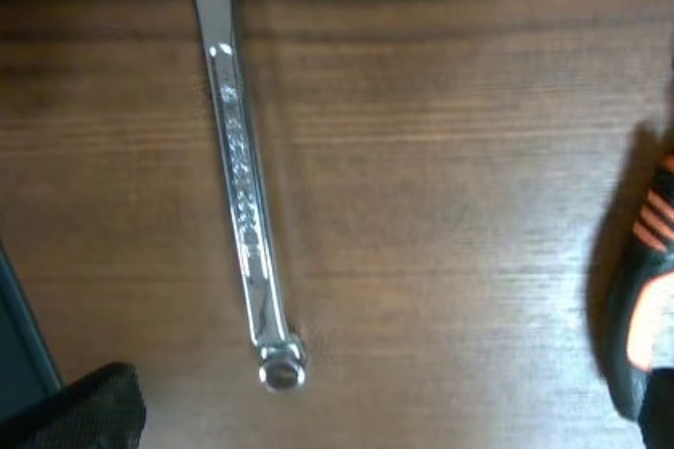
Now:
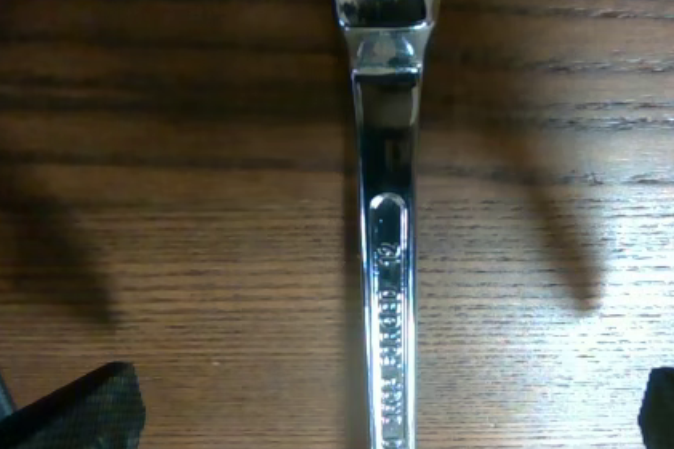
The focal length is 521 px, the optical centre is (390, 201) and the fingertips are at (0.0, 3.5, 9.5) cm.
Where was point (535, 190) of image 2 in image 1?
[332, 44]
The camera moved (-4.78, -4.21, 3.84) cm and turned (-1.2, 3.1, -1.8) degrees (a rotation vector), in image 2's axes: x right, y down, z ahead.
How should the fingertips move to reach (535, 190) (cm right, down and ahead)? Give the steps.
Match in image 1: (332, 44)
Lens distortion: small
Without the rotation = (332, 44) rotated by (1.2, -3.1, 1.8) degrees = (308, 29)
Shift in x = 308 - 535 = -227 px
Pixels from centre = 308 - 390 = -82 px
Depth = (focal length * move right - pixels from centre * move ahead) / shift = (521 * (-4.78) - (-82) * 3.84) / (-227) = (-2490.38 - (-314.88)) / (-227) = -2175.5 / (-227) = 9.6 cm
Right of the camera = (x - centre x) * depth / focal length = (535 - 390) * 9.6 / 521 = 2.7 cm
Down from the camera = (y - centre y) * depth / focal length = (190 - 201) * 9.6 / 521 = -0.2 cm
Offset = (right, down, depth) - fingertips = (2.7, -0.2, 9.6) - (0.0, 3.5, 9.5) = (2.7, -3.7, 0.1) cm
Between the fingers? no
